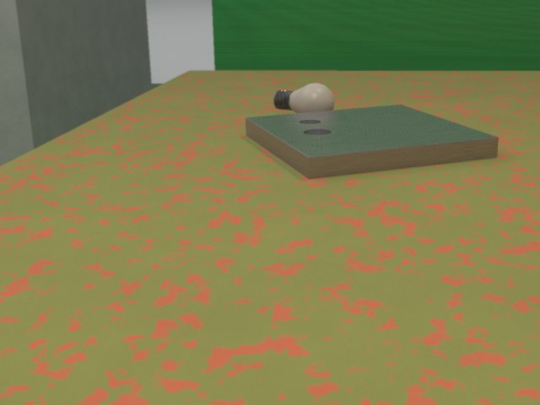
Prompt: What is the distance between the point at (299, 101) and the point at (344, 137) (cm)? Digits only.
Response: 12

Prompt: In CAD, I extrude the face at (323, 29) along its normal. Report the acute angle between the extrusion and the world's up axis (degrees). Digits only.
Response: 90

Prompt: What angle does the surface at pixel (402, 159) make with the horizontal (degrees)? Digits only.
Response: 90

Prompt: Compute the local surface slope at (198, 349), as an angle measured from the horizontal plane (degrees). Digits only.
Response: 0

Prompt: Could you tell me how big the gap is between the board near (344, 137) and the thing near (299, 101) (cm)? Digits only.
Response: 1

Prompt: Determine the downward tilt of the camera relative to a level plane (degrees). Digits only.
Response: 18

